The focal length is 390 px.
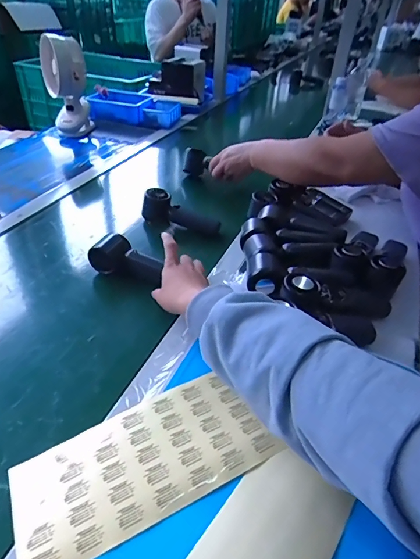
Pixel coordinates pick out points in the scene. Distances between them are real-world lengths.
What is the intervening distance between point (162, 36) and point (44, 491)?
7.502ft

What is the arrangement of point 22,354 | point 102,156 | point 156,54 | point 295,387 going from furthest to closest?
point 156,54, point 102,156, point 22,354, point 295,387

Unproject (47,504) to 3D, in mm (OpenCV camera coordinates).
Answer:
(-151, 210, 360)

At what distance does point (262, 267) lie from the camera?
0.59 meters

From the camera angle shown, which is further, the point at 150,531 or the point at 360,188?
the point at 360,188

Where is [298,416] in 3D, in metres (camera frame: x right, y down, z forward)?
(0.073, 0.113, 0.318)

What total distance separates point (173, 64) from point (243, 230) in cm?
104.4

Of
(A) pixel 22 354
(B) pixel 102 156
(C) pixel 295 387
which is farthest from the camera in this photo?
(B) pixel 102 156

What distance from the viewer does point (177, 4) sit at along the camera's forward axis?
6.741 ft

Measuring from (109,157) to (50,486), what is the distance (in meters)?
1.16

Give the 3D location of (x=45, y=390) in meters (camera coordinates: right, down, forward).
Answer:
(-0.200, 0.134, 0.468)

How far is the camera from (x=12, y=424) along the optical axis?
0.43 meters

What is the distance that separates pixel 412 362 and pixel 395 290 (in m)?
0.12

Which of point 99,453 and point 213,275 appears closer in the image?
point 99,453

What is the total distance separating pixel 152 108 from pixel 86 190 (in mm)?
364

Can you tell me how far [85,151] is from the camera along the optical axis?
1.29m

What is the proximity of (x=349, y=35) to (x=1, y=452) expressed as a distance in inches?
56.61

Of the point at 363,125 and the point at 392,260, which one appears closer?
the point at 392,260

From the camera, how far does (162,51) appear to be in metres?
2.15

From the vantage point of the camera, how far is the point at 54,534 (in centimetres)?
33.7

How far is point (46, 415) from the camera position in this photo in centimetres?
44.3

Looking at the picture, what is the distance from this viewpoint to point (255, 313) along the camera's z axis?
38.8 cm

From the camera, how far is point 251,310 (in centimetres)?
39.1
